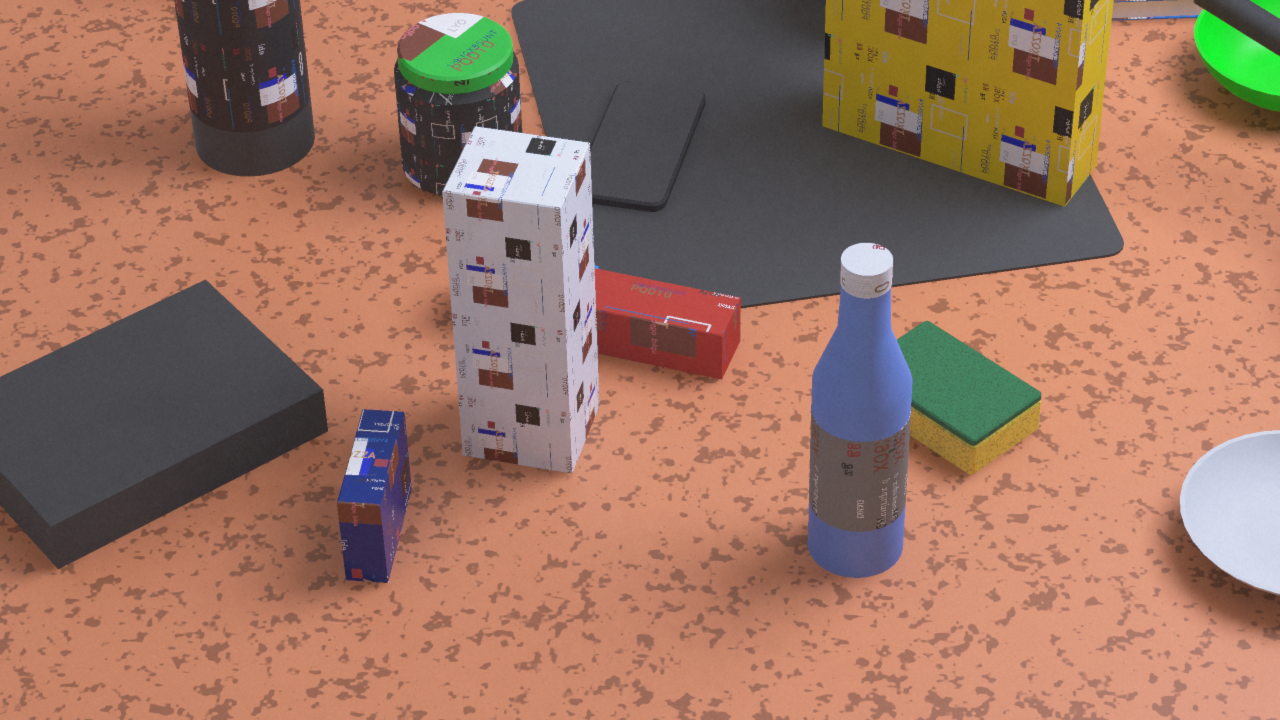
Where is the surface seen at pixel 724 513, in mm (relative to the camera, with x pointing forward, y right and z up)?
(1910, 54, -98)

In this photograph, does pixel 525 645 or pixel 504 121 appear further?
pixel 504 121

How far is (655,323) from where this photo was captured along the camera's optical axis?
1.992 meters

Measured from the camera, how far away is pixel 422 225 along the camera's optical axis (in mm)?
2136

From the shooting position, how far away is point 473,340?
6.182ft

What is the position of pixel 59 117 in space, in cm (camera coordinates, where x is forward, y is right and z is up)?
(224.1, -43.3, 18.1)

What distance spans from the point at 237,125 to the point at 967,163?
52.4 cm

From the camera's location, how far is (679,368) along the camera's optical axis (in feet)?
6.599

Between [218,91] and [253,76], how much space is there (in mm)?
29

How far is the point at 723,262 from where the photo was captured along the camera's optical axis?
2095mm

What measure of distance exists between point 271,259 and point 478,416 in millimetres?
263

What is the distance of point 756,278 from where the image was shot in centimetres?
208.1

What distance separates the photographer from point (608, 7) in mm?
2332

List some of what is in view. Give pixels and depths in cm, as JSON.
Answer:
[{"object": "phone", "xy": [643, 144], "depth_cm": 218.6}, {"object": "jar", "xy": [452, 91], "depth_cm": 209.3}]

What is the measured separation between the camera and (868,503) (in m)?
1.823

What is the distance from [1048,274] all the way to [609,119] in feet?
1.152

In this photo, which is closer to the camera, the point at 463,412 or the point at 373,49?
the point at 463,412
